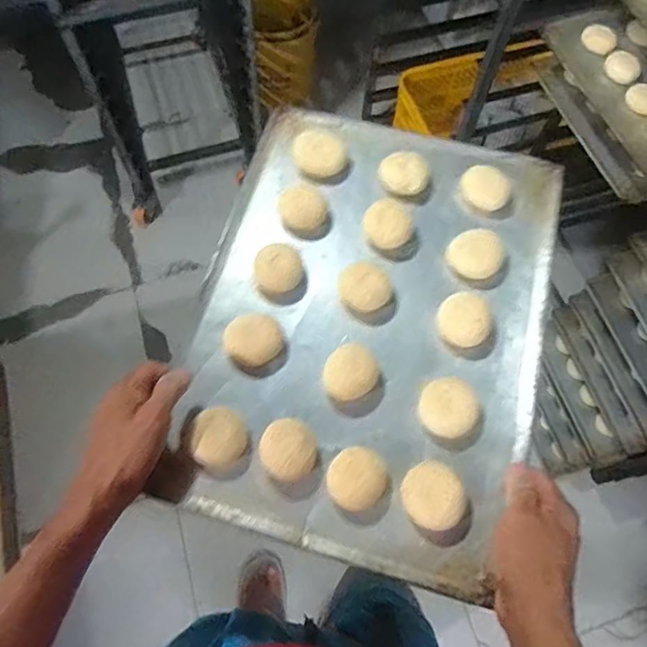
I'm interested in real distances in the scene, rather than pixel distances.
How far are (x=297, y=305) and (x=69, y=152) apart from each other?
61.61 inches

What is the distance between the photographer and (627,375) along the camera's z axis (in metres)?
1.034

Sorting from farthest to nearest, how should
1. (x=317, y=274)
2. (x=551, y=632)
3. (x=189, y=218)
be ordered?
(x=189, y=218)
(x=317, y=274)
(x=551, y=632)

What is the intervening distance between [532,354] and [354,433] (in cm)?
18.2

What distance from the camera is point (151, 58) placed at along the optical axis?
185.7 centimetres

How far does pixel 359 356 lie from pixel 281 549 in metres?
0.947

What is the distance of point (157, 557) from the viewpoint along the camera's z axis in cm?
117.8

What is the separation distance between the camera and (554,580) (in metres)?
0.367

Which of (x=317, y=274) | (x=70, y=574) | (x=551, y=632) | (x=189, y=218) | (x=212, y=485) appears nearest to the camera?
(x=551, y=632)

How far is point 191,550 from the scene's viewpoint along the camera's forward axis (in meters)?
1.210

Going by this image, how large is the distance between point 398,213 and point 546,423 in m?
1.012

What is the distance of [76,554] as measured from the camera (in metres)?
0.395

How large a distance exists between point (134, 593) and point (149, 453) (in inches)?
35.56

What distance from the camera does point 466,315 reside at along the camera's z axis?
49.7 centimetres

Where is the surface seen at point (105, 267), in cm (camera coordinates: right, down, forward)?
(-69.7, -17.9, 164.1)

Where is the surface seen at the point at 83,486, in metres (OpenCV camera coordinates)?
(-0.189, 0.129, 0.410)

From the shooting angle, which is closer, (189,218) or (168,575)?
(168,575)

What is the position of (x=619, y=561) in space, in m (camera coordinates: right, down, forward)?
(0.716, 0.575, 1.289)

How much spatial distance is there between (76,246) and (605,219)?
5.380ft

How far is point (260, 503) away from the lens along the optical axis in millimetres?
459

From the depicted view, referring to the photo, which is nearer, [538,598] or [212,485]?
[538,598]

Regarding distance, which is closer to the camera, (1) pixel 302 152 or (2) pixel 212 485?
(2) pixel 212 485

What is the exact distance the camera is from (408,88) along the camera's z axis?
1.527 meters
